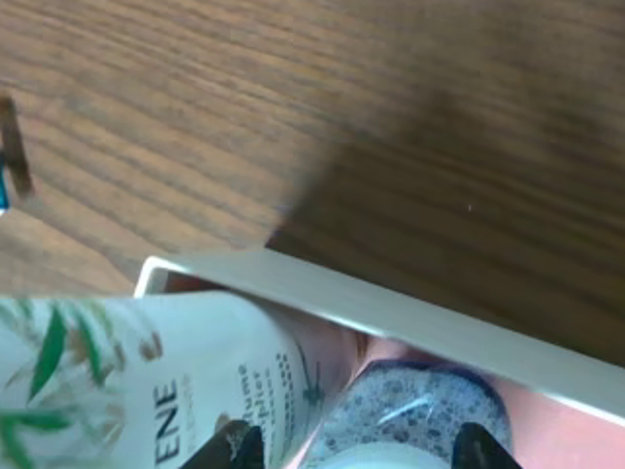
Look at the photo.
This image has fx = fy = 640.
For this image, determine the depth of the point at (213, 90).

25.8 cm

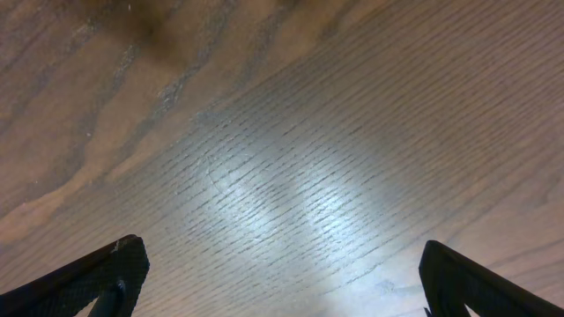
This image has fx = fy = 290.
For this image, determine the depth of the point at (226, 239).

19.3 cm

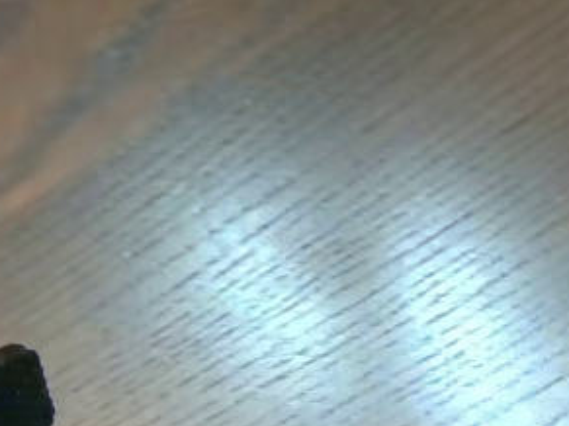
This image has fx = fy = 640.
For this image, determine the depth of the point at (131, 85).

16.1 cm

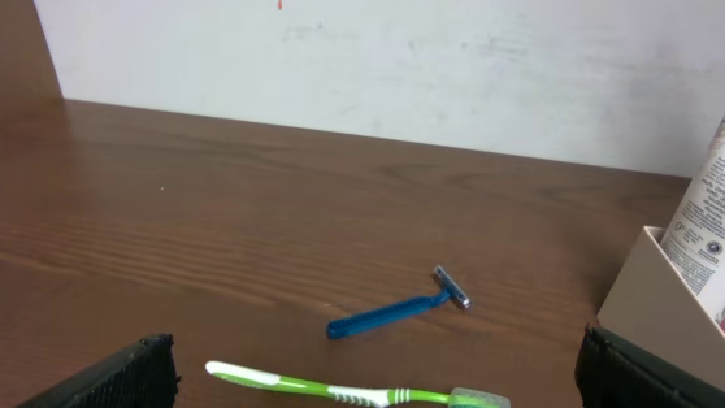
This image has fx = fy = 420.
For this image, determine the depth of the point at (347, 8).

53.6 cm

